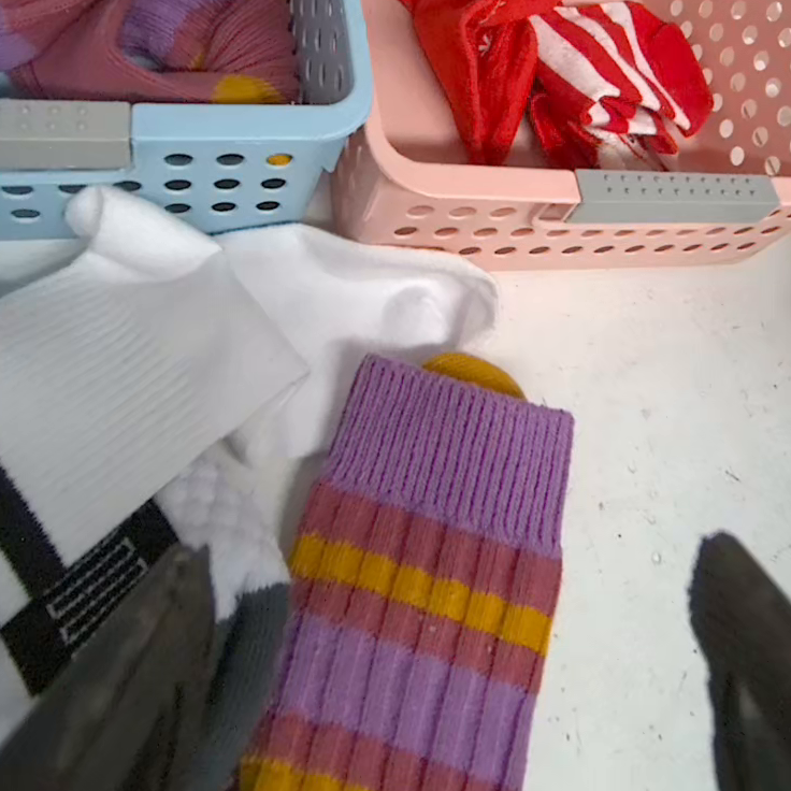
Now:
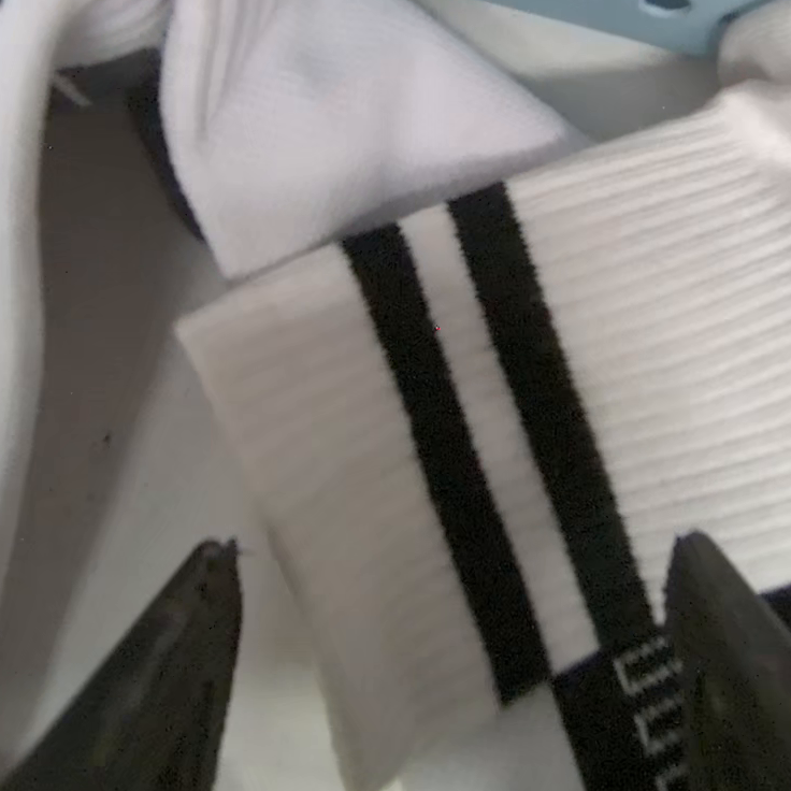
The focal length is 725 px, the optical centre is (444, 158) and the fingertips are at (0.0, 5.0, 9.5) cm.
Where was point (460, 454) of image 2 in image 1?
out of view
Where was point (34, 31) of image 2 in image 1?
out of view
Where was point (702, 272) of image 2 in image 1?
[61, 353]
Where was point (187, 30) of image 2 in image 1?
out of view
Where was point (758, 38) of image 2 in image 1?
[73, 219]
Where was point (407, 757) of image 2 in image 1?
out of view
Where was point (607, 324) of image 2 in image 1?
[1, 400]
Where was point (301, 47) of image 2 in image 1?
out of view
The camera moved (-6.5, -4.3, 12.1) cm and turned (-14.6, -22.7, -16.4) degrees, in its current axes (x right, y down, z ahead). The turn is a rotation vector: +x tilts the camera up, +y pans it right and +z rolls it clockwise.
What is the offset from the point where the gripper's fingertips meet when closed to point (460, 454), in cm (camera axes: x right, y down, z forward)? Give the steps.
Match in image 1: out of view, so can't triangulate
Estimated depth ≈ 11.2 cm
Right of the camera ≈ 0.3 cm
Down from the camera ≈ 4.3 cm
Offset = (right, down, depth) - fingertips = (0.3, 4.3, 11.2) - (0.0, 5.0, 9.5) = (0.3, -0.7, 1.7) cm
Is that point where the fingertips would close? no
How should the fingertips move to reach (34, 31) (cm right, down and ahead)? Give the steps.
Match in image 1: out of view, so can't triangulate
Estimated depth ≈ 7.8 cm
Right of the camera = (x - centre x) · depth / focal length = (34 - 444) · 7.8 / 725 = -4.4 cm
Down from the camera = (y - centre y) · depth / focal length = (31 - 158) · 7.8 / 725 = -1.4 cm
Offset = (right, down, depth) - fingertips = (-4.4, -1.4, 7.8) - (0.0, 5.0, 9.5) = (-4.4, -6.4, -1.7) cm
Is that point where the fingertips would close? no
